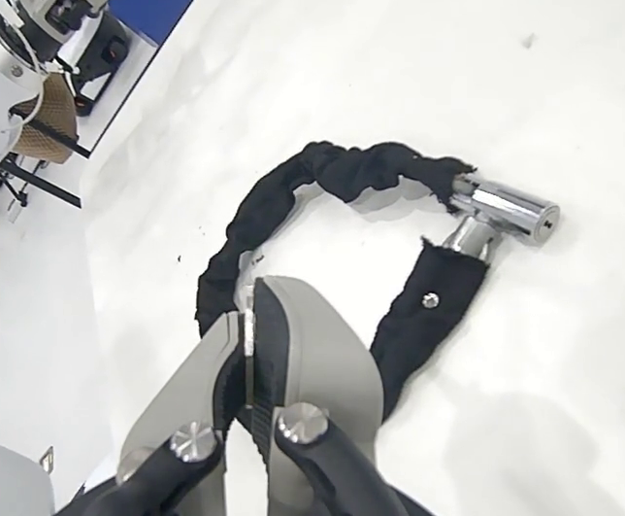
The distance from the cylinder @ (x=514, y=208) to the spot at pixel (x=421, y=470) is 0.126 meters.
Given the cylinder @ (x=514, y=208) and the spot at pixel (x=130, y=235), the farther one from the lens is the spot at pixel (x=130, y=235).
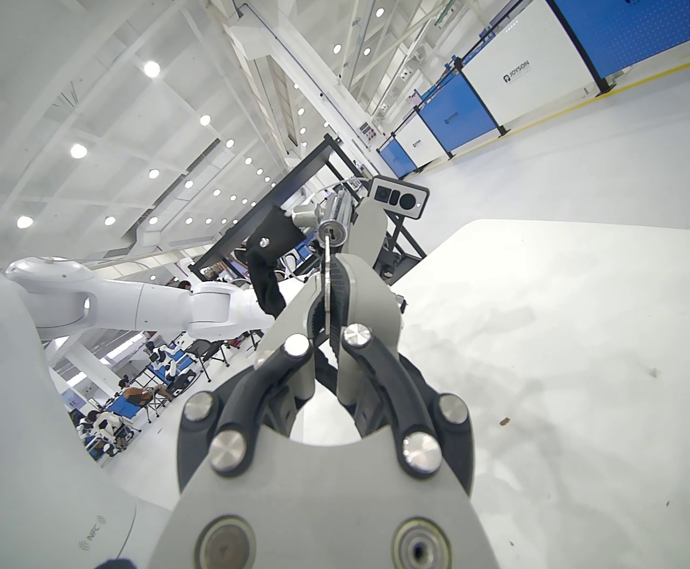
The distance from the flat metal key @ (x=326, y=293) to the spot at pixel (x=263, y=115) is 6.557 meters.
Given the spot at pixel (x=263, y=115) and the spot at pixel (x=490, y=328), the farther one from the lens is the spot at pixel (x=263, y=115).
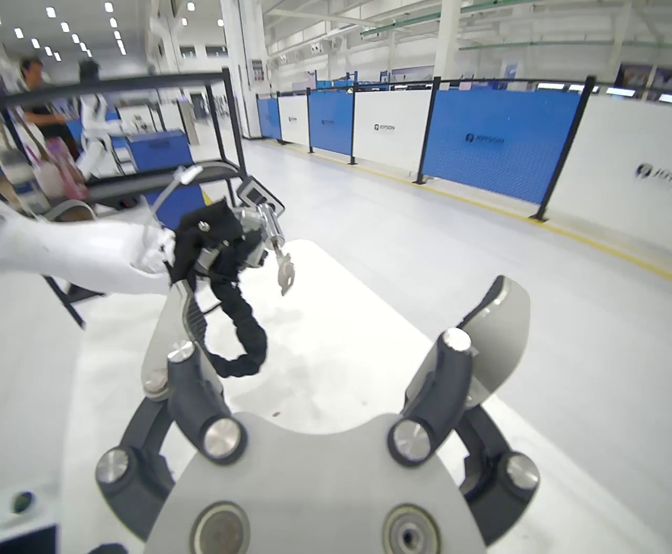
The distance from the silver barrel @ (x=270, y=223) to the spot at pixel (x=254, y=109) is 6.176 meters.
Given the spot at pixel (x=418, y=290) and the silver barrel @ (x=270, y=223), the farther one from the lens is the spot at pixel (x=418, y=290).
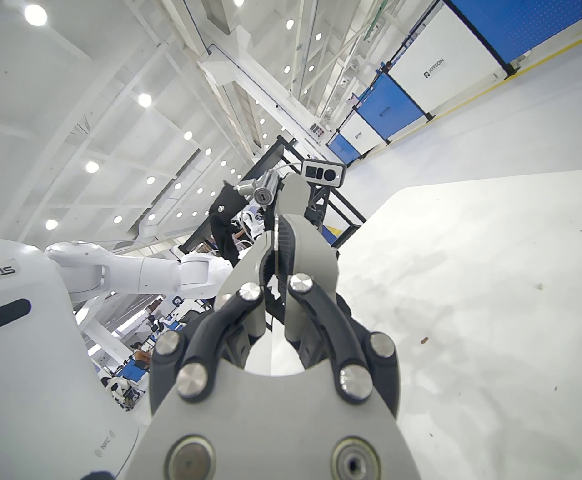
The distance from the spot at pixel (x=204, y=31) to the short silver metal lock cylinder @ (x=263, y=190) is 4.468 meters.
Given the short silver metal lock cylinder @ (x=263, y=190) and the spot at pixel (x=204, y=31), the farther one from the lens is the spot at pixel (x=204, y=31).
